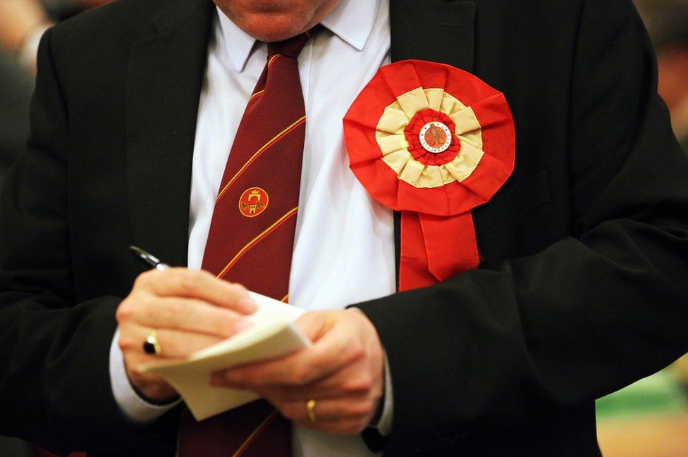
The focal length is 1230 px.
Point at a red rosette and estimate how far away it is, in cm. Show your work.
Location: (430, 159)
Endpoints: (421, 62), (443, 279)
Size in pixels = √((443 − 421)² + (279 − 62)²) = 218 px
Physical size ≈ 20.6 cm
Depth = focal length × physical size / size in pixels = 1230 × 20.6 / 218 = 116.2 cm
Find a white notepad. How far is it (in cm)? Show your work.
Location: (232, 354)
Endpoints: (179, 393), (302, 312)
Size in pixels = √((302 − 179)² + (393 − 312)²) = 147 px
Physical size ≈ 11.2 cm
Depth = focal length × physical size / size in pixels = 1230 × 11.2 / 147 = 93.7 cm
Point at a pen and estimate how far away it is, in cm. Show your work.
Location: (148, 258)
Endpoints: (129, 247), (166, 269)
Size in pixels = √((166 − 129)² + (269 − 247)²) = 43 px
Physical size ≈ 3.7 cm
Depth = focal length × physical size / size in pixels = 1230 × 3.7 / 43 = 105.8 cm
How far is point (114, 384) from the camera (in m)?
1.081
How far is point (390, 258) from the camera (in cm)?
114.8
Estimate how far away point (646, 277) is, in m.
1.071
